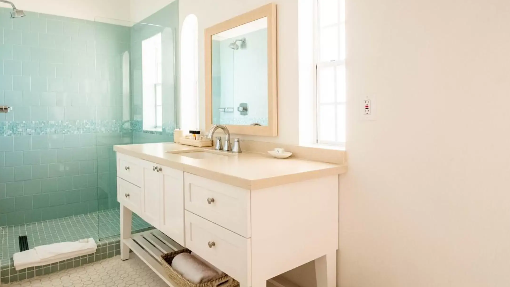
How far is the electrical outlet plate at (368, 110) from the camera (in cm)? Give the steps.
Edges: (368, 97), (368, 121)
Actual span ≈ 11.2 cm
Span in pixels = 121 - 97 = 24 px
Focal length ≈ 320 px
Depth = focal length * actual span / span in pixels = 320 * 11.2 / 24 = 149.3 cm
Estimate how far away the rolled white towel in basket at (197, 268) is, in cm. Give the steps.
Edges: (176, 255), (215, 279)
Actual span ≈ 27.4 cm
Span in pixels = sqrt((215 - 176)^2 + (279 - 255)^2) = 46 px
Depth = focal length * actual span / span in pixels = 320 * 27.4 / 46 = 190.6 cm
